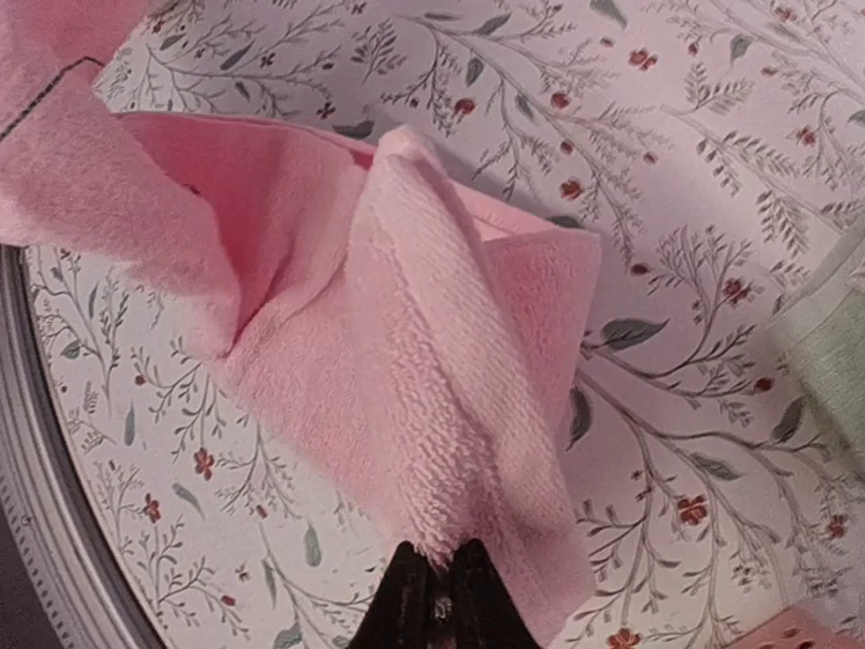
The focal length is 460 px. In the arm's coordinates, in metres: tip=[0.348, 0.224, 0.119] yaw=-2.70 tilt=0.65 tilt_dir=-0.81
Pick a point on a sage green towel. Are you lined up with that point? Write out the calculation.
Sage green towel: pixel (818, 325)
Going straight down, the gripper lands at: (440, 557)
Offset right in the picture ~ 0.150 m
Offset up in the picture ~ 0.057 m
Picture right, in the arm's axes = (cos(yaw), sin(yaw)) = (cos(-2.70), sin(-2.70)) = (-0.904, -0.427)
Picture up, in the arm's axes = (-sin(yaw), cos(yaw)) = (0.427, -0.904)
Move = offset right * picture right + offset up * picture up = 0.150 * (-0.904, -0.427) + 0.057 * (0.427, -0.904) = (-0.111, -0.116) m
Target = tip + move = (0.348, 0.224) + (-0.111, -0.116) = (0.237, 0.108) m
Length of the move = sqrt((-0.111)**2 + (-0.116)**2) = 0.161 m
Lined up (within 0.02 m)? 0.161 >= 0.02, so no
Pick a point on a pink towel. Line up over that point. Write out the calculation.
Pink towel: pixel (385, 311)
Going straight down, the gripper lands at: (440, 557)
Offset right in the picture ~ -0.008 m
Offset up in the picture ~ 0.055 m
Picture right, in the arm's axes = (cos(yaw), sin(yaw)) = (cos(-2.70), sin(-2.70)) = (-0.904, -0.427)
Picture up, in the arm's axes = (-sin(yaw), cos(yaw)) = (0.427, -0.904)
Move = offset right * picture right + offset up * picture up = -0.008 * (-0.904, -0.427) + 0.055 * (0.427, -0.904) = (0.031, -0.046) m
Target = tip + move = (0.348, 0.224) + (0.031, -0.046) = (0.379, 0.178) m
Length of the move = sqrt(0.031**2 + (-0.046)**2) = 0.055 m
Lined up to begin with (within 0.02 m)? 0.055 >= 0.02, so no
